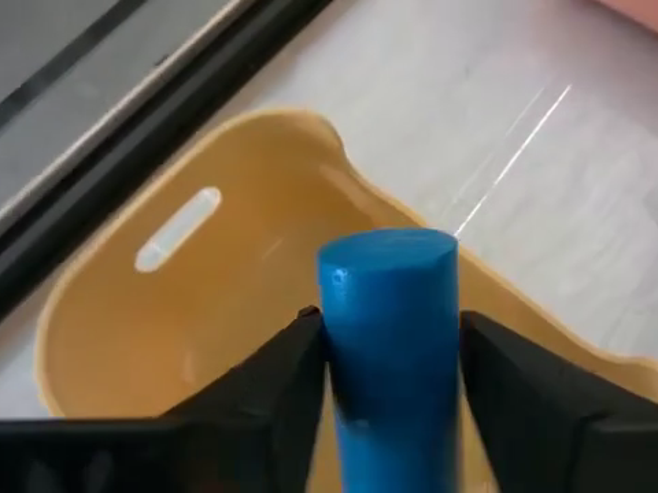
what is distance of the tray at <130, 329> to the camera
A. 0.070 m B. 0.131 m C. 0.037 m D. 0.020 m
B
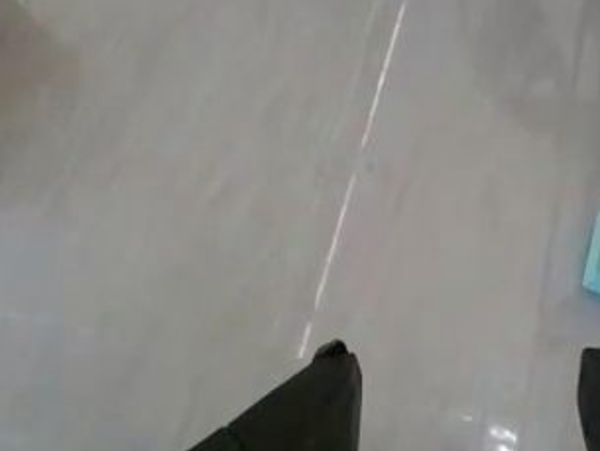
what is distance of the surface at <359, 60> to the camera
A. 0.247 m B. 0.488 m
A
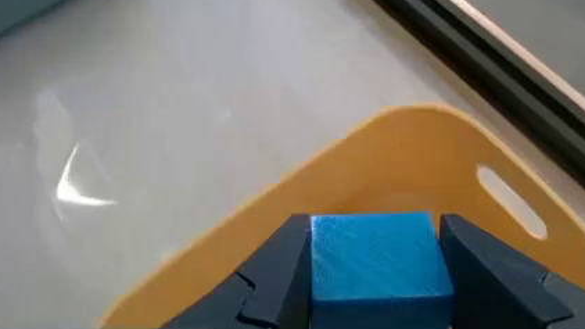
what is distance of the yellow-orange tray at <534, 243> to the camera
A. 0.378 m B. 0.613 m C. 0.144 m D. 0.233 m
C
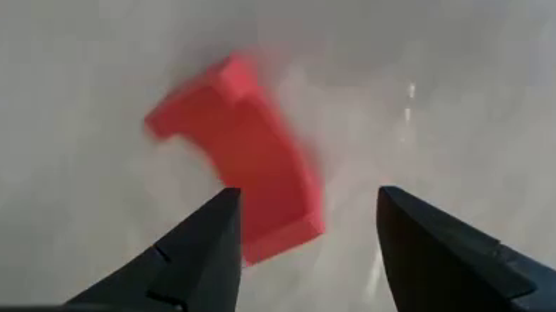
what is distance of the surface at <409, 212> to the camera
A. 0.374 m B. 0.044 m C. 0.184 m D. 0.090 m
D
